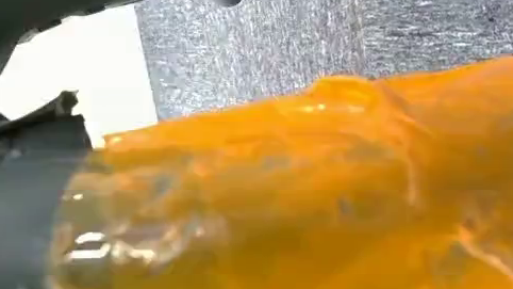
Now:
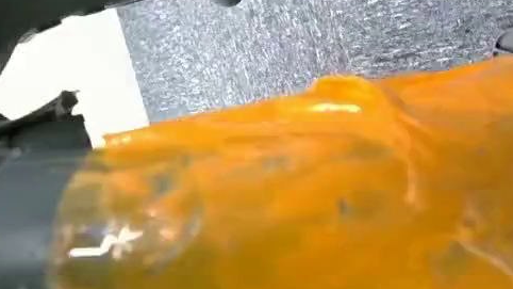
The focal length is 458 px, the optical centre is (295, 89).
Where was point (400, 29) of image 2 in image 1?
[420, 6]
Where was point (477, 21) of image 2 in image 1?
[503, 12]
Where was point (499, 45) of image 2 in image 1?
out of view
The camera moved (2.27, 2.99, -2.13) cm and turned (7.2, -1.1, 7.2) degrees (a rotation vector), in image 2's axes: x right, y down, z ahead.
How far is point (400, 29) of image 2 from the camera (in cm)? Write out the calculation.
Match in image 1: (420, 6)
Lens distortion: small
Corrected for the turn = (420, 6) rotated by (-7.2, 1.1, -7.2) degrees = (420, 49)
Shift in x = 420 - 400 = 20 px
Pixels from centre = 420 - 295 = 125 px
Depth = (focal length * move right - pixels from centre * move ahead) / shift = (458 * 2.27 - 125 * (-2.13)) / 20 = (1039.66 - (-266.25)) / 20 = 1305.91 / 20 = 65.3 cm
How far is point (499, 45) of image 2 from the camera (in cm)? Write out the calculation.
Match in image 1: out of view, so can't triangulate
Depth by eye: about 54.9 cm
